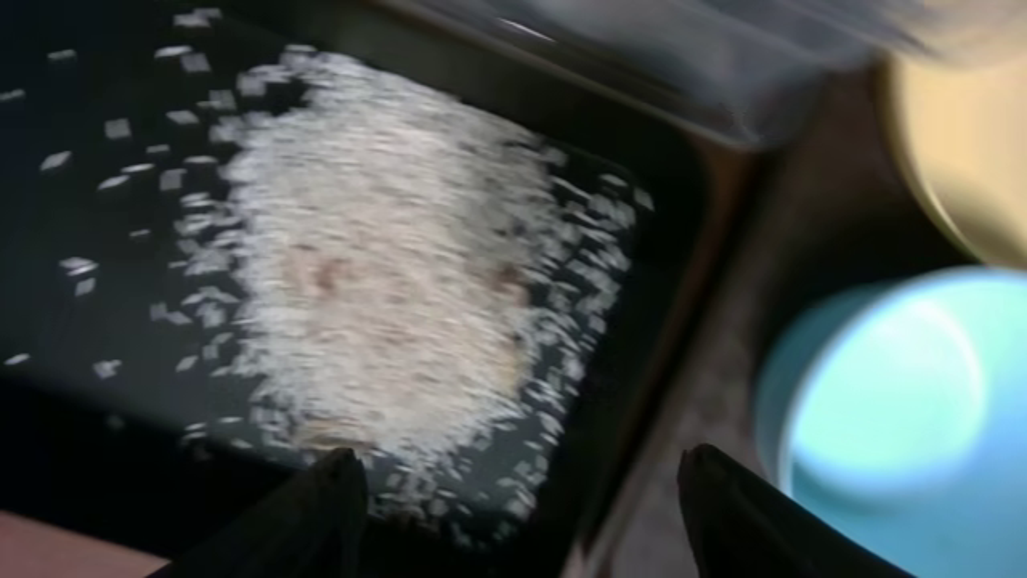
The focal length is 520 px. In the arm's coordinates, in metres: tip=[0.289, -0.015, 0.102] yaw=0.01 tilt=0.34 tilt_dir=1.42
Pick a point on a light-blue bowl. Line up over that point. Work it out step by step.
Light-blue bowl: at (893, 386)
Where the gripper would land: (499, 345)
Error right in the picture ≈ 0.159 m
Error up in the picture ≈ -0.017 m
Picture right, in the arm's axes = (cos(yaw), sin(yaw)) = (cos(0.01), sin(0.01)) = (1.000, 0.010)
Picture up, in the arm's axes = (-sin(yaw), cos(yaw)) = (-0.010, 1.000)
Move = error right × picture right + error up × picture up = 0.159 × (1.000, 0.010) + (-0.017) × (-0.010, 1.000) = (0.159, -0.015) m
New position = tip + move = (0.289, -0.015) + (0.159, -0.015) = (0.448, -0.030) m
Length of the move = √(0.159² + (-0.015)²) = 0.160 m
Lined up before the move (within 0.02 m)? 0.160 ≥ 0.02, so no
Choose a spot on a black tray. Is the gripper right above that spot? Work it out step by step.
Black tray: at (116, 484)
Where the gripper would land: (499, 345)
Error right in the picture ≈ -0.152 m
Error up in the picture ≈ -0.056 m
Picture right, in the arm's axes = (cos(yaw), sin(yaw)) = (cos(0.01), sin(0.01)) = (1.000, 0.010)
Picture up, in the arm's axes = (-sin(yaw), cos(yaw)) = (-0.010, 1.000)
Move = error right × picture right + error up × picture up = -0.152 × (1.000, 0.010) + (-0.056) × (-0.010, 1.000) = (-0.151, -0.058) m
New position = tip + move = (0.289, -0.015) + (-0.151, -0.058) = (0.138, -0.073) m
Length of the move = √((-0.151)² + (-0.058)²) = 0.162 m
Lined up (within 0.02 m)? 0.162 ≥ 0.02, so no
